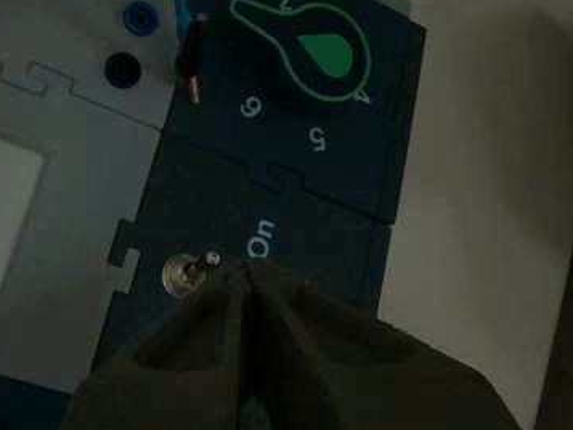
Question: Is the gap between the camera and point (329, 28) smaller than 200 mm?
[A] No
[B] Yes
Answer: A

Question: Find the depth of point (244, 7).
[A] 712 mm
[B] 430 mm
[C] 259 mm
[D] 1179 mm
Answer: C

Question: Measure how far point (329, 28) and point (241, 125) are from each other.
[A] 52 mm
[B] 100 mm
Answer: A

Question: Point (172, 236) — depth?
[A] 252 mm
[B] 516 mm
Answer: A

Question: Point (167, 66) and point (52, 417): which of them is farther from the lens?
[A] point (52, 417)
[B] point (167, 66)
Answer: B

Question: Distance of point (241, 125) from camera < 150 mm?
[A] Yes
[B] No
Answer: B

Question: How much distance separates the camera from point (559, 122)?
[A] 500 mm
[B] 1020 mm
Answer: A

